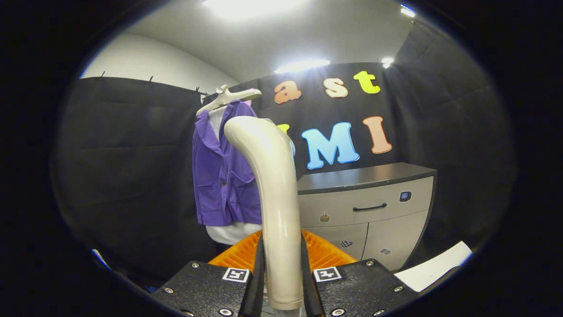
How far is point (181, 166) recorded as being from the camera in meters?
1.035

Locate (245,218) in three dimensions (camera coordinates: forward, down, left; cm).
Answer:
(54.8, 26.4, 14.2)

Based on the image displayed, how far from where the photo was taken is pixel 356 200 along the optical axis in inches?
16.26

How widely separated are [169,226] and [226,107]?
102.5 centimetres

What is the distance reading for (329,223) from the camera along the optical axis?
1.461 ft

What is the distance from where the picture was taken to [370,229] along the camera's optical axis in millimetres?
394

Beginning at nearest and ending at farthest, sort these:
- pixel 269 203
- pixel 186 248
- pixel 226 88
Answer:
pixel 269 203 < pixel 226 88 < pixel 186 248

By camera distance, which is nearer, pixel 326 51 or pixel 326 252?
pixel 326 252

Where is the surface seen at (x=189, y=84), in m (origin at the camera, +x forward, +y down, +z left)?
(1.707, -1.235, 1.320)

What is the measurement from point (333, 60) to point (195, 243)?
3.710m

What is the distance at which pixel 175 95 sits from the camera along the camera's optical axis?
44.12 inches

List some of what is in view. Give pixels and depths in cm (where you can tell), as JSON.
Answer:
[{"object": "cream garment steamer", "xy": [277, 194], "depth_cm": 12.1}, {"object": "pale hanger", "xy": [227, 98]}, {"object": "white sheet", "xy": [435, 267]}, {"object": "white garment", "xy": [232, 231], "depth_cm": 56.5}, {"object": "purple shirt", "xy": [223, 176], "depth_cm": 57.0}, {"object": "grey cabinet", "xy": [366, 210], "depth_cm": 40.2}]

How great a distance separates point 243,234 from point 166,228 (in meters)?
0.752

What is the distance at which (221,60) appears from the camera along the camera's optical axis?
2176 mm

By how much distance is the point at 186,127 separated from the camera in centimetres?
116.7

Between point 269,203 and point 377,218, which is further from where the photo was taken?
point 377,218

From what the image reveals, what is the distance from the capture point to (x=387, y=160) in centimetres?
84.2

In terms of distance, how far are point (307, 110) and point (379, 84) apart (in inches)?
25.56
